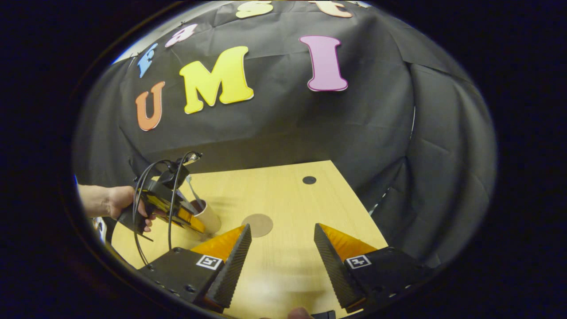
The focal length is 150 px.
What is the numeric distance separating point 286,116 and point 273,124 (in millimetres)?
67

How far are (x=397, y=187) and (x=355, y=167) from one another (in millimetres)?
322

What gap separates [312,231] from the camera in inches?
13.44

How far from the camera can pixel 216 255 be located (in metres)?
0.07

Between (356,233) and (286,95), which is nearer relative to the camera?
(356,233)

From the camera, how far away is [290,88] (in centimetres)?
48.7

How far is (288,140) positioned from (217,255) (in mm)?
582

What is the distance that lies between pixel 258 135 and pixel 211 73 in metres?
0.41

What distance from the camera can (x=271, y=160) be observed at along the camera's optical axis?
0.69 meters

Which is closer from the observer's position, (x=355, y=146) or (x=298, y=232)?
(x=298, y=232)

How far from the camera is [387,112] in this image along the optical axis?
1.548 feet

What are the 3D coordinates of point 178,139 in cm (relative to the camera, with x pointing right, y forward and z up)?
(-55.8, 59.6, 14.1)

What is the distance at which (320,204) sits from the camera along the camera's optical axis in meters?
0.44

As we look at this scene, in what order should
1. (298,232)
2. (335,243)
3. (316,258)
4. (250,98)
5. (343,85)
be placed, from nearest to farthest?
(335,243) < (316,258) < (298,232) < (343,85) < (250,98)

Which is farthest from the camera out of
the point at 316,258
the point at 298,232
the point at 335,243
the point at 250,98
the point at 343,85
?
the point at 250,98

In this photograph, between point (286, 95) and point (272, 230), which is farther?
point (286, 95)

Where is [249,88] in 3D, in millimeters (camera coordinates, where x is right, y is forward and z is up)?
(-142, 498, 341)

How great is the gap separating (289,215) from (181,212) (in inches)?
12.15

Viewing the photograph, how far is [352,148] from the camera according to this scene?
0.61 metres

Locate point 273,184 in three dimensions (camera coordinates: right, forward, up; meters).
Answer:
(-0.043, 0.578, -0.099)

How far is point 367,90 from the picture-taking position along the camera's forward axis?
17.68 inches

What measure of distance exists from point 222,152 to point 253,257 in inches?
21.46

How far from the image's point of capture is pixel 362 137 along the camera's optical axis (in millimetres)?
566
